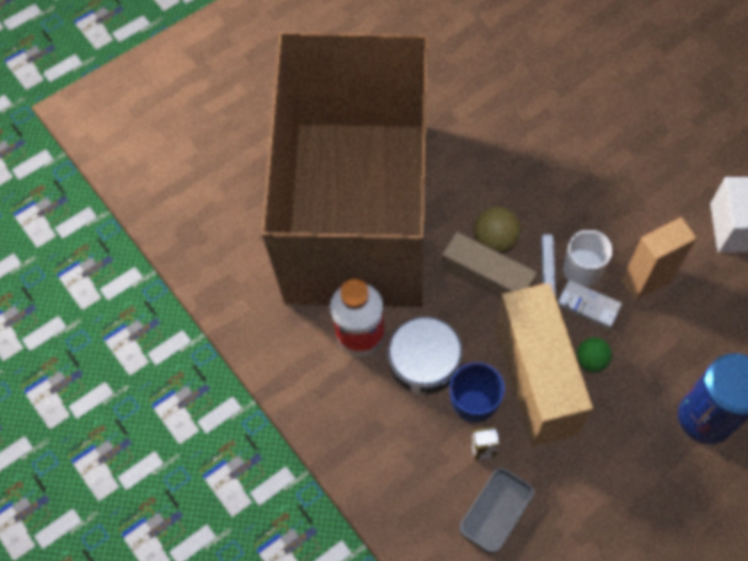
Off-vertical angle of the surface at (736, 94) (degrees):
90
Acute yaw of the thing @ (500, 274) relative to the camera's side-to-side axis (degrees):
31
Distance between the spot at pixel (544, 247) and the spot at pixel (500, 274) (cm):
7
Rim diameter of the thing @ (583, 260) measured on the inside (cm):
5
